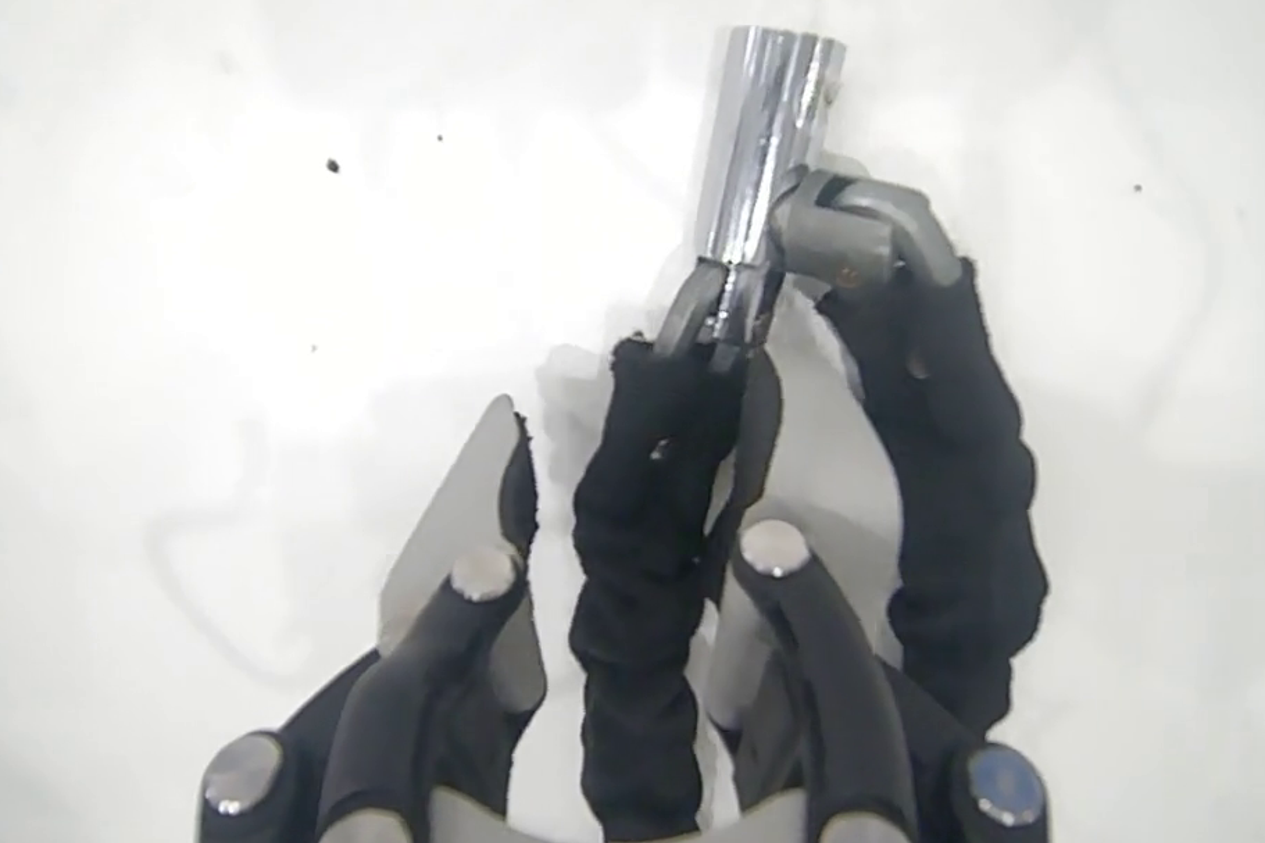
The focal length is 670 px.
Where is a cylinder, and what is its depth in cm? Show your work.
Position in the image: (775, 89)
Endpoints: (717, 342), (789, 32)
Size in the image = sqrt((789 - 717)^2 + (342 - 32)^2) = 318 px
Actual size ≈ 5.1 cm
Distance = focal length * actual size / size in the image = 670 * 5.1 / 318 = 10.7 cm
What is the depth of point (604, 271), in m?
0.130
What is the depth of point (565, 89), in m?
0.117
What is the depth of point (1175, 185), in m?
0.113
